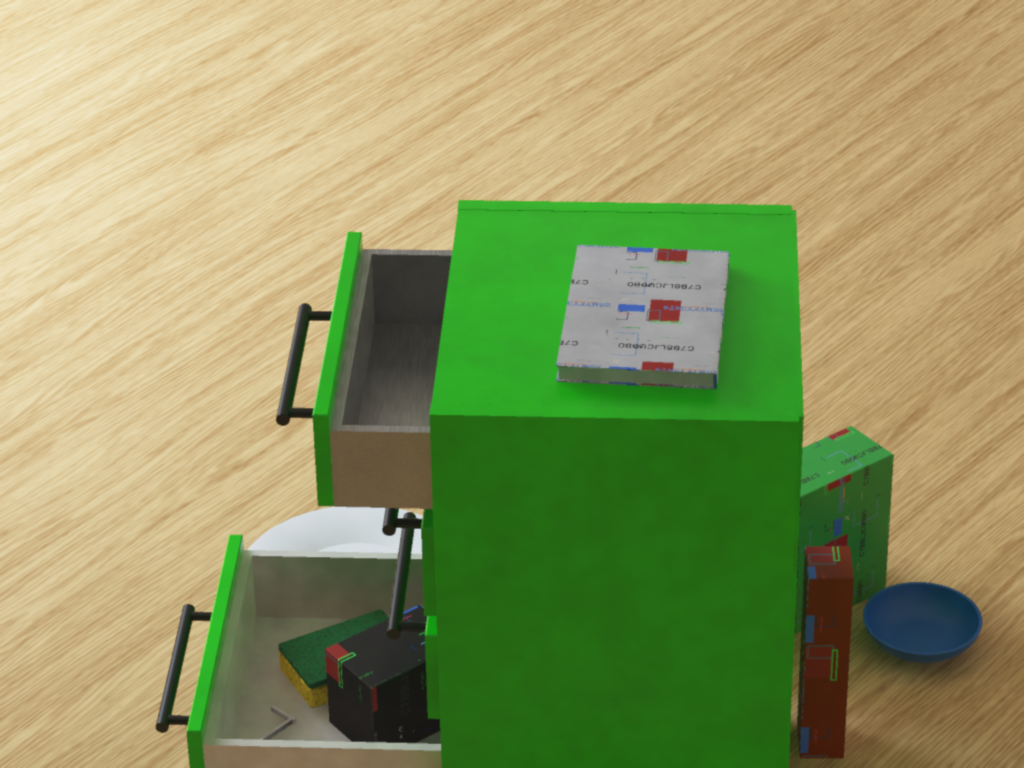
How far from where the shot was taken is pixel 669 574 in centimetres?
238.8

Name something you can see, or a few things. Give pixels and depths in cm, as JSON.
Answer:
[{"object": "bowl", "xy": [922, 621], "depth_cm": 294.7}, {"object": "box", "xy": [824, 651], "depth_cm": 272.9}]

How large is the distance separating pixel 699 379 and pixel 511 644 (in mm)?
259

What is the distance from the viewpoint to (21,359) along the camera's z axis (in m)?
3.35

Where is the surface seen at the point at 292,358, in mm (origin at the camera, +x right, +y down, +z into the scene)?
(-170, -20, 2482)

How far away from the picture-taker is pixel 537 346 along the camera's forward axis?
7.855ft

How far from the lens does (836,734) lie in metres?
2.78

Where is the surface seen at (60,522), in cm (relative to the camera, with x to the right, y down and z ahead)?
(-43.6, 13.4, 310.3)

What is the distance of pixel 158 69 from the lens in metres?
3.88

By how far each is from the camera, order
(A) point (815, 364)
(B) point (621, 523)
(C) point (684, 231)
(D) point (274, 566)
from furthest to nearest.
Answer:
(A) point (815, 364), (D) point (274, 566), (C) point (684, 231), (B) point (621, 523)

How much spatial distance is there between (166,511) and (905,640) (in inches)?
28.64

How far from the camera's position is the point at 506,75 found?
3.85 meters

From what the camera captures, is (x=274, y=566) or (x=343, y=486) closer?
(x=343, y=486)

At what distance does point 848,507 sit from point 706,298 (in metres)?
0.54

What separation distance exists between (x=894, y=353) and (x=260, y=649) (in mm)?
886

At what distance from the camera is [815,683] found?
9.017 ft

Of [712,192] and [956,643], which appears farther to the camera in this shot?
[712,192]

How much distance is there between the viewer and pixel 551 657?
7.997ft
